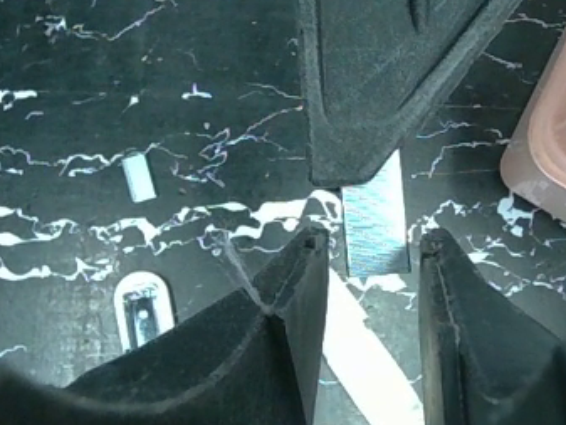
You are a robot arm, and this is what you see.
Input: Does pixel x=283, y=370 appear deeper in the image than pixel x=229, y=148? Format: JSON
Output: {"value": false}
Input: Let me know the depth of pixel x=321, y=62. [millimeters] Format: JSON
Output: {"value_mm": 139}
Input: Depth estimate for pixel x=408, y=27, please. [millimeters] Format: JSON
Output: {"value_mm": 137}
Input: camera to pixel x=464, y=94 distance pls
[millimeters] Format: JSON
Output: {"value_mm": 430}
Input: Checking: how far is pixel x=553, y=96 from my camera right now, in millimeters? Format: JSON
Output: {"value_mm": 309}
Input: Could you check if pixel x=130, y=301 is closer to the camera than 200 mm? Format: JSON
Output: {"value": false}
